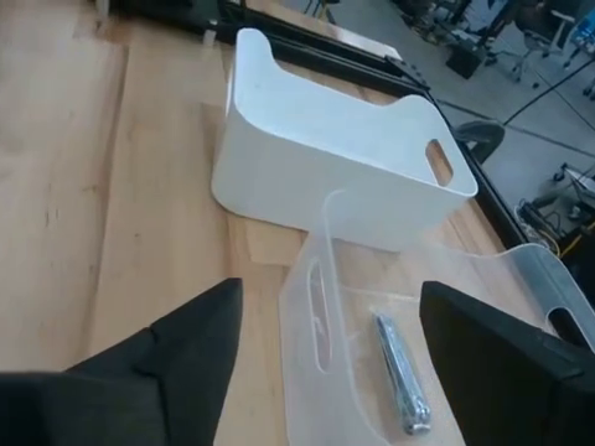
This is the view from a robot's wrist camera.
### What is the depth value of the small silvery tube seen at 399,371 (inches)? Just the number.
10.0

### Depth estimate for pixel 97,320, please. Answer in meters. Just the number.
0.210

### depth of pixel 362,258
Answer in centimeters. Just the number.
32.5

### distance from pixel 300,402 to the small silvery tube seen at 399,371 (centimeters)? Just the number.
7.1

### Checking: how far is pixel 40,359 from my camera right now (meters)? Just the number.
0.188

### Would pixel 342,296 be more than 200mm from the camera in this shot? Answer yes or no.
yes

